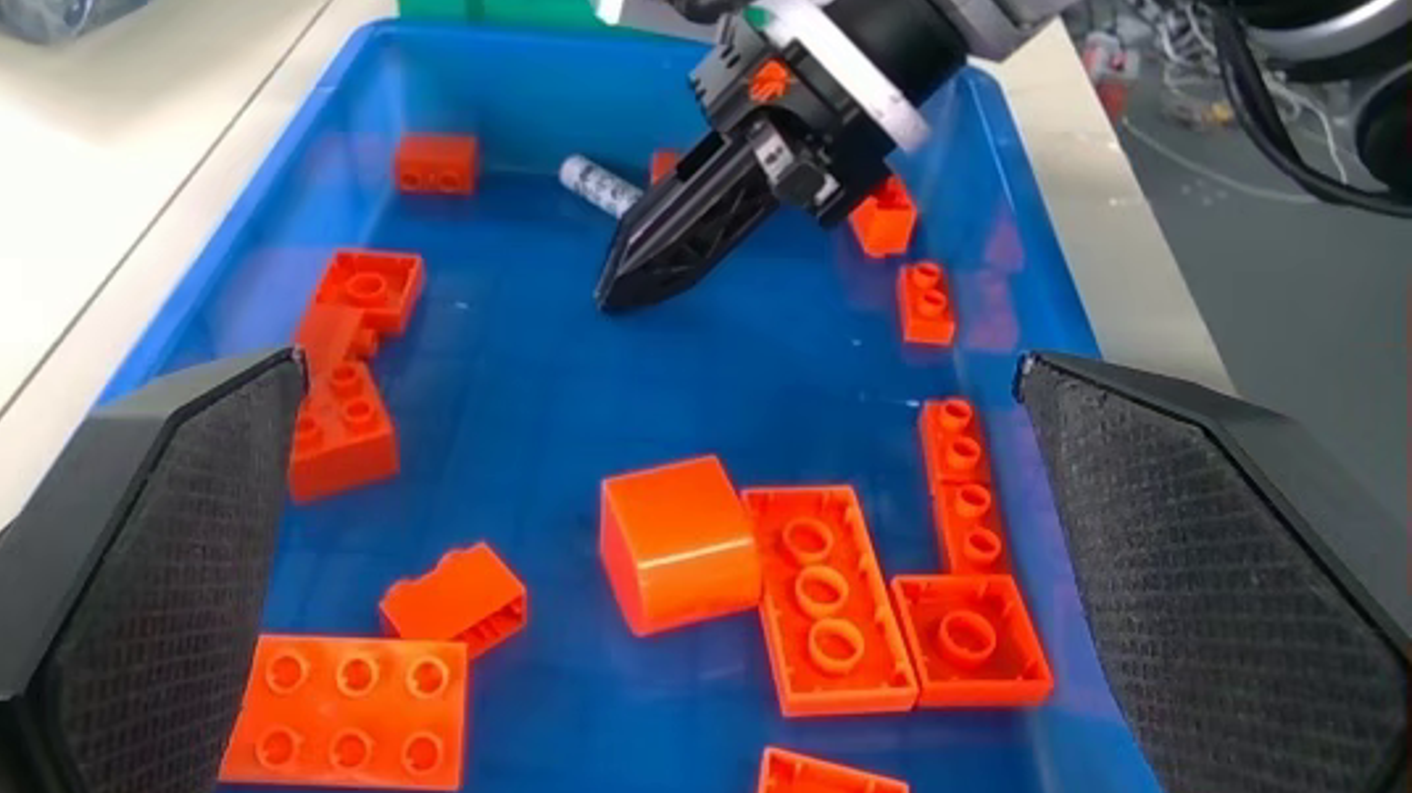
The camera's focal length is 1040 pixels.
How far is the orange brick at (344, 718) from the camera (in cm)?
20.5
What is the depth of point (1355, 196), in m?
0.28
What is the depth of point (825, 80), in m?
0.28
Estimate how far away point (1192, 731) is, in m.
0.07
